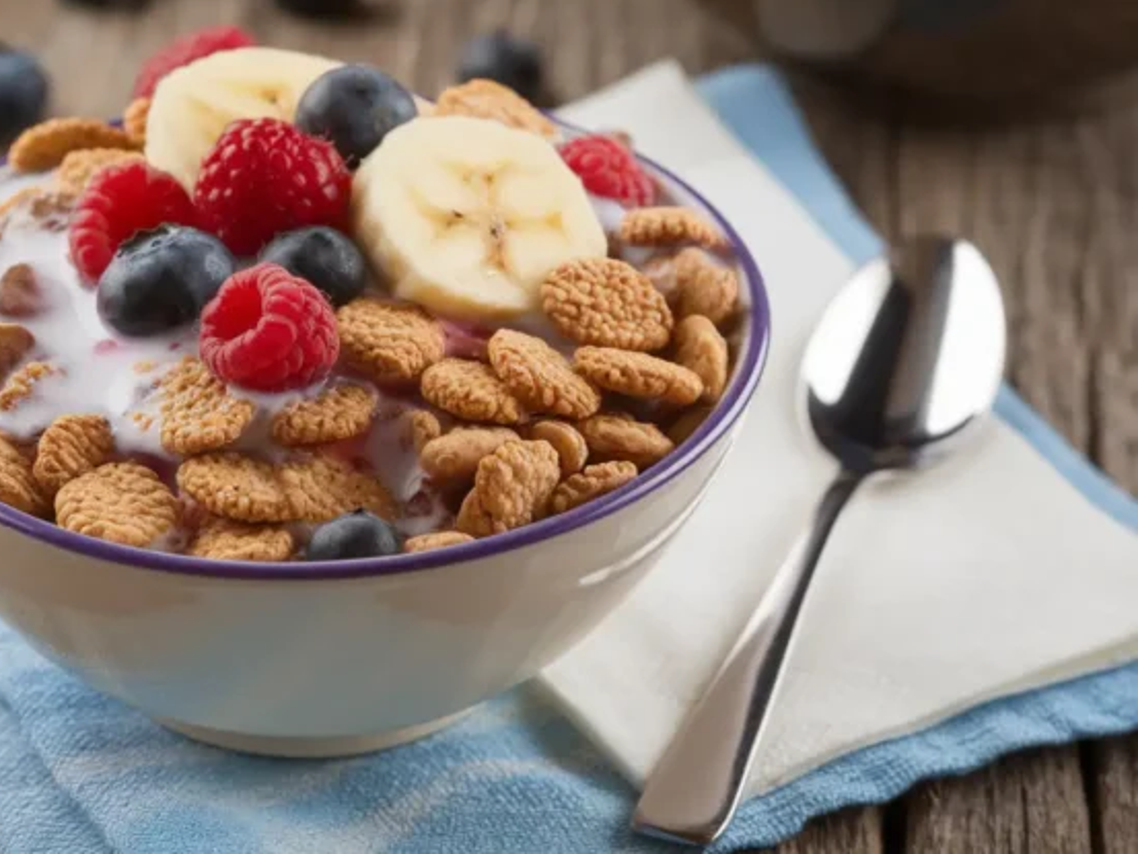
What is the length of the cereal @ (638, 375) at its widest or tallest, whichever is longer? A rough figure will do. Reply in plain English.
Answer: Probably 2 cm.
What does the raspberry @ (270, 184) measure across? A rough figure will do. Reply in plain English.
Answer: Around 2 cm, I'd say.
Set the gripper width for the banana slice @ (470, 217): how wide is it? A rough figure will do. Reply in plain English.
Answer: 4 cm or so.
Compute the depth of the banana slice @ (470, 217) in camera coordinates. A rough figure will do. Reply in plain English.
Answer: 38 cm.
